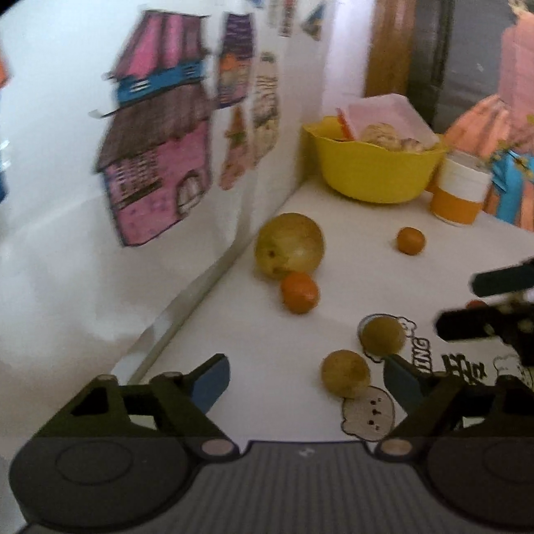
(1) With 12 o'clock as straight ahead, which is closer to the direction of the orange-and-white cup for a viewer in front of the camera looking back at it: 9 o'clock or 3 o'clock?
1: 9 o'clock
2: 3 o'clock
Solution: 1
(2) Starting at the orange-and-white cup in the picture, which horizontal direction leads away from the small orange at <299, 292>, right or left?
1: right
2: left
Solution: 1
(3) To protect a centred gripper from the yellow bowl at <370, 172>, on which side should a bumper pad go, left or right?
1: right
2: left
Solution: 1
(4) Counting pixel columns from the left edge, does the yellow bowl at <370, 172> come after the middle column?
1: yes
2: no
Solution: 1
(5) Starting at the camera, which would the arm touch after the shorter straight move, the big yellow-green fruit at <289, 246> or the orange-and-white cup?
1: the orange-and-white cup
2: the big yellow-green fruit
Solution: 2
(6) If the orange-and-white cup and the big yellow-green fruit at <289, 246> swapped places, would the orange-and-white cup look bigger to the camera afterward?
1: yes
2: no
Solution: 1
